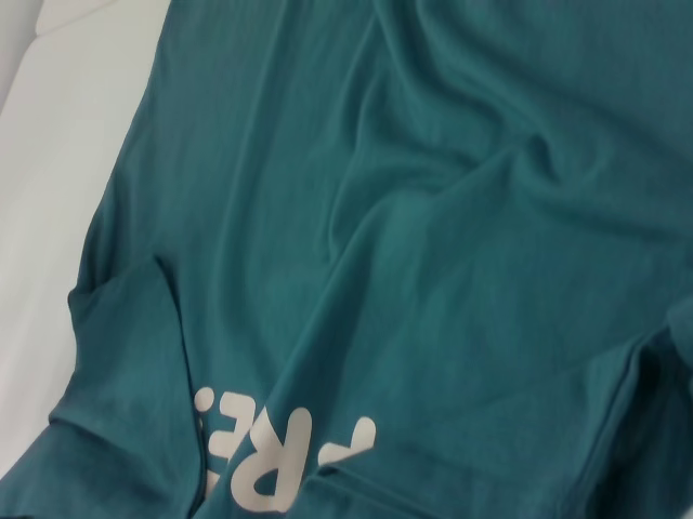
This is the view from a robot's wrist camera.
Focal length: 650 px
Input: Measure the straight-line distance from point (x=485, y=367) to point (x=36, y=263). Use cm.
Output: 47.1 cm
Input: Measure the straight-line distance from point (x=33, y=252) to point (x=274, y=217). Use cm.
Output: 33.3 cm
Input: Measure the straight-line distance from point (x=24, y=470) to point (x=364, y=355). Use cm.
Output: 26.2 cm
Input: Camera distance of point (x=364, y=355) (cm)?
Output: 29.6 cm
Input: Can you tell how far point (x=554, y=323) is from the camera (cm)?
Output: 24.4 cm
